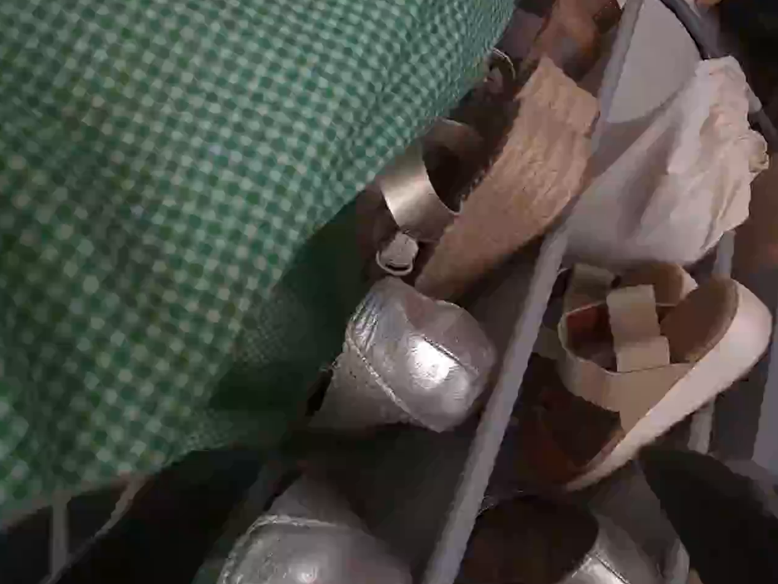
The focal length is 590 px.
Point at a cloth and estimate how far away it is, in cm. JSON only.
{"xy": [135, 85], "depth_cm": 16.7}
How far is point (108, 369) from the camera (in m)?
0.141
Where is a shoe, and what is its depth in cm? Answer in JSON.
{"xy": [647, 347], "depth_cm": 39.0}
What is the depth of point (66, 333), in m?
0.136
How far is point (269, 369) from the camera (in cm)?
51.2
